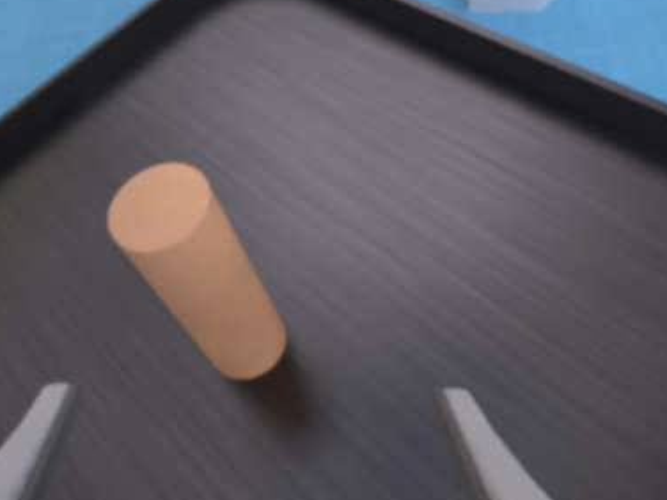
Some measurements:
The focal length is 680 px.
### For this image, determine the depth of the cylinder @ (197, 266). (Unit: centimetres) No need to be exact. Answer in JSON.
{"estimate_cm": 13}

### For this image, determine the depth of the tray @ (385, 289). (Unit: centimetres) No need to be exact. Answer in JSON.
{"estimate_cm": 18}

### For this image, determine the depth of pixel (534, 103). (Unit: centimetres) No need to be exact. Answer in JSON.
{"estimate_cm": 21}

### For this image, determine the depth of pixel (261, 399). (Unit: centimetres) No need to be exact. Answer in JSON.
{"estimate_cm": 17}

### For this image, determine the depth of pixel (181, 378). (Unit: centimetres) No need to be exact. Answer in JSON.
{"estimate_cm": 18}

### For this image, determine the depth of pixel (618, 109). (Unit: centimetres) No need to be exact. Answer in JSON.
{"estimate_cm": 20}

